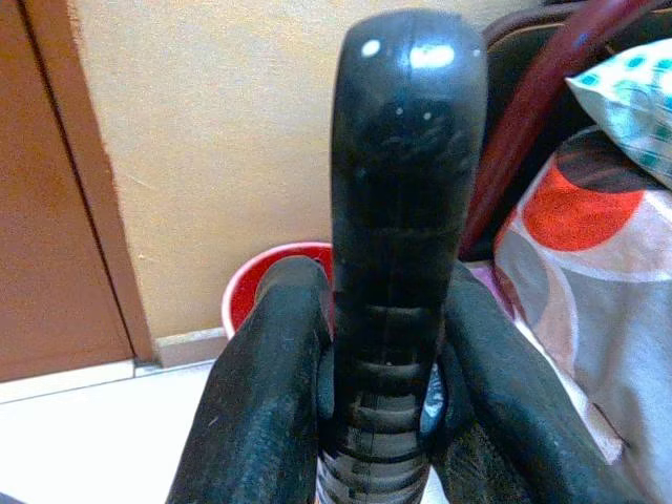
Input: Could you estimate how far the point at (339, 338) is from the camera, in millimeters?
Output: 65
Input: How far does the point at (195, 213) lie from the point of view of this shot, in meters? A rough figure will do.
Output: 0.61
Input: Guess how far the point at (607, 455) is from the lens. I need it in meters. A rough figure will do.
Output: 0.43
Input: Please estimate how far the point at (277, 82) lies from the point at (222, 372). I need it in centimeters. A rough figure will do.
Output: 49
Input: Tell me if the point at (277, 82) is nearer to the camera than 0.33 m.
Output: no
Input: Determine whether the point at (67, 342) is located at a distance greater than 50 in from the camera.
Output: no
